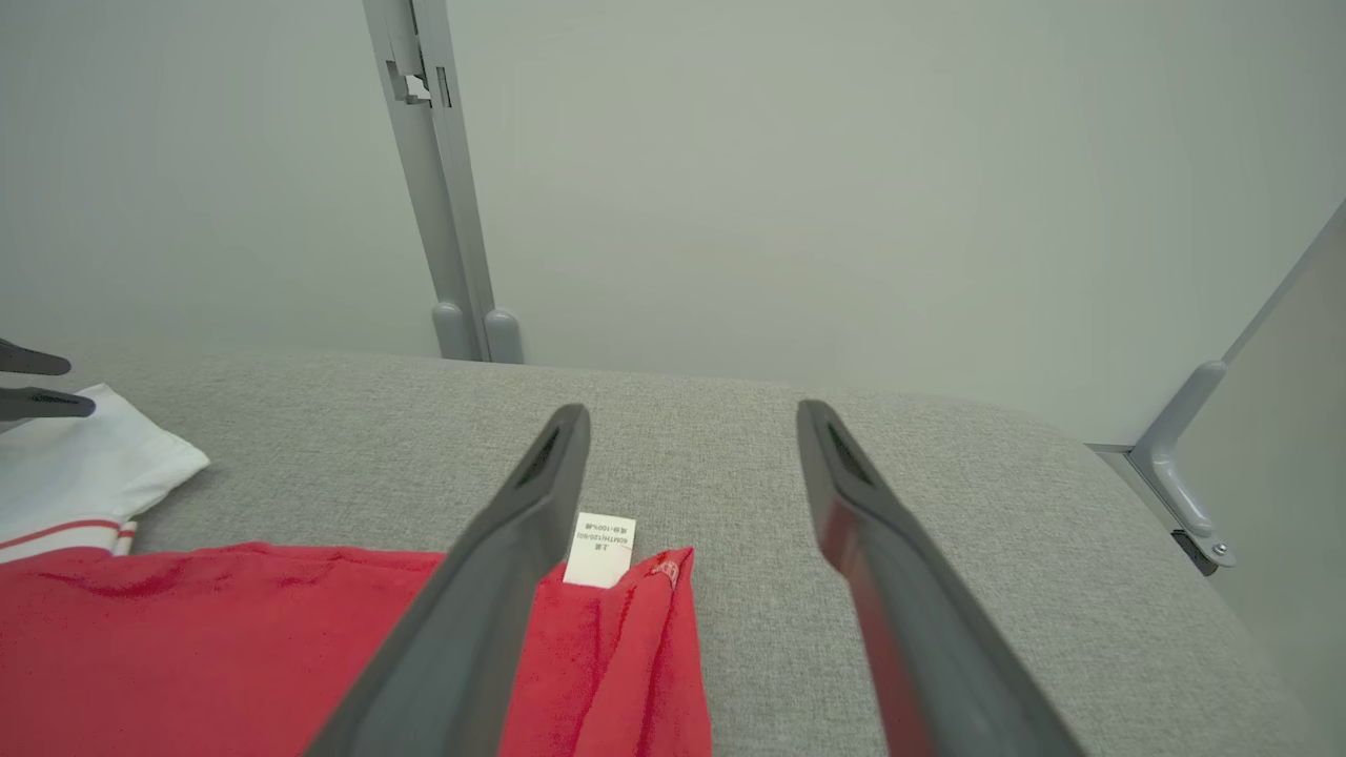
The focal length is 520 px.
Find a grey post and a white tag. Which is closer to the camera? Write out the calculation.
Grey post: pixel (432, 179), depth ≈ 56.5 cm
White tag: pixel (603, 549), depth ≈ 22.8 cm
Depths: 22.8 < 56.5
Closer: white tag
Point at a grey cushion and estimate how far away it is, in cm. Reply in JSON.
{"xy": [946, 505], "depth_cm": 28.3}
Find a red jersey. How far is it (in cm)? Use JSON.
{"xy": [262, 640], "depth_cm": 18.7}
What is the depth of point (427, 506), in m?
0.25
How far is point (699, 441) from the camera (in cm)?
30.9
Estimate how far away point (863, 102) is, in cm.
49.4
